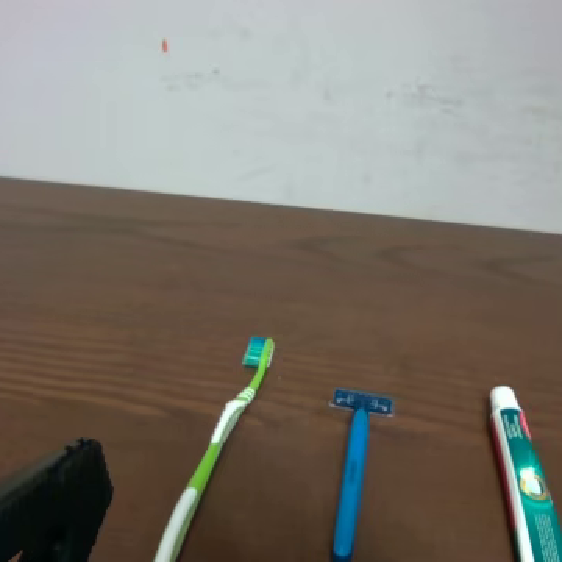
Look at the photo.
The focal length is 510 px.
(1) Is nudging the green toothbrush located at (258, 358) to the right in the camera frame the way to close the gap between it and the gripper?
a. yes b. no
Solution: a
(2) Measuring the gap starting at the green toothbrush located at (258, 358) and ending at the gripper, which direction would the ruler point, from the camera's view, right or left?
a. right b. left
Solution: a
